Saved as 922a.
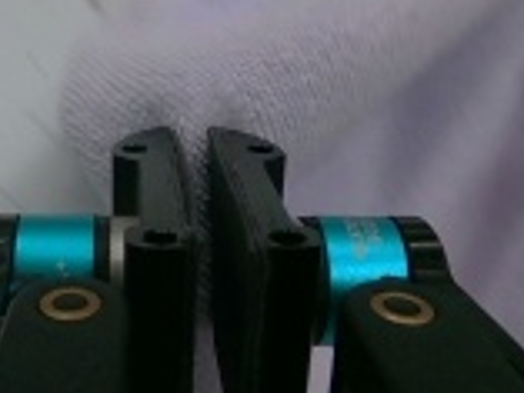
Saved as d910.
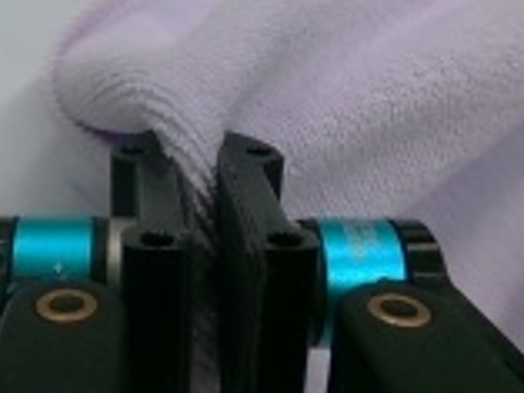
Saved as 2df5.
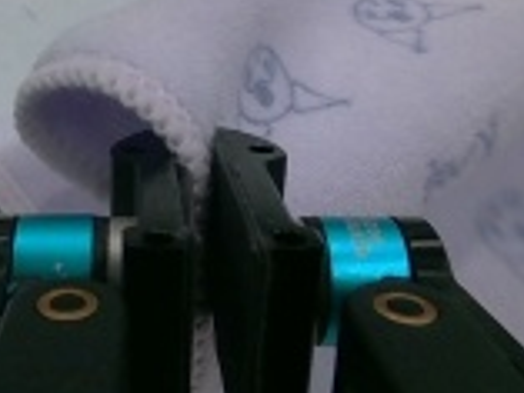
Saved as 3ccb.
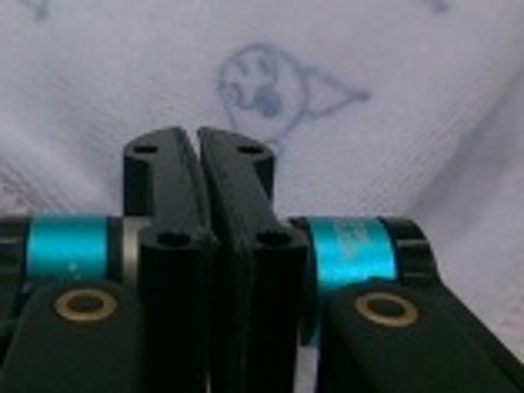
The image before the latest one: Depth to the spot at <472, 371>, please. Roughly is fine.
~7 cm

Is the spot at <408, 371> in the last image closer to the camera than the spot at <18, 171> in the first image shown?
Yes

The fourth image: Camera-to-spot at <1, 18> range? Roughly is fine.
~14 cm

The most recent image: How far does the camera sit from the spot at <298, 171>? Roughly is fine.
~14 cm

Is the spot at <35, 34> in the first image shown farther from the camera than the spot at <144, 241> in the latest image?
Yes

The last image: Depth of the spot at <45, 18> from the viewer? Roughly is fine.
~14 cm

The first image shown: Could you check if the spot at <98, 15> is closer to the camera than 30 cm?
Yes

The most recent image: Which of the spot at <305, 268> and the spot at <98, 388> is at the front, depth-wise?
The spot at <98, 388>

